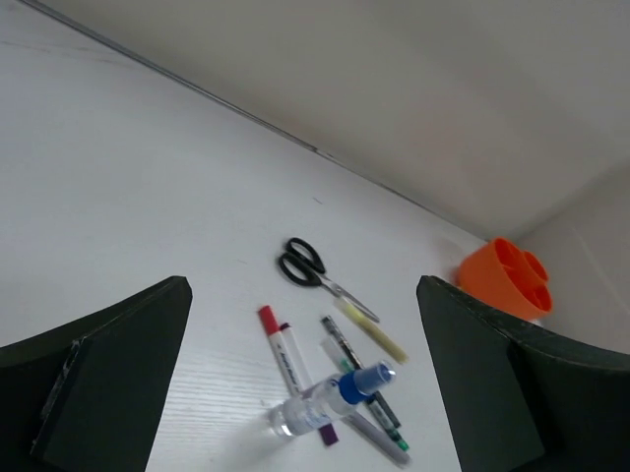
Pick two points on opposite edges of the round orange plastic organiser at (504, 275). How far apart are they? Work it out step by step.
Real span: about 15.6 cm
Edge pixels: (469, 256), (551, 302)
Span in pixels = sqrt((551 - 469)^2 + (302 - 256)^2) = 94 px
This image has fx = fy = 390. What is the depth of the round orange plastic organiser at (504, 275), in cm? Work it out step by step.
Depth = focal length * real span / span in pixels = 390 * 15.6 / 94 = 64.7 cm
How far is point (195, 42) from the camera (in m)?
0.54
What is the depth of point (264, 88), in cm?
59.9
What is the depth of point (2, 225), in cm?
29.2
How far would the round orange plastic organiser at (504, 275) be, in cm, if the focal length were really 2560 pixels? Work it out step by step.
Depth = focal length * real span / span in pixels = 2560 * 15.6 / 94 = 424.9 cm
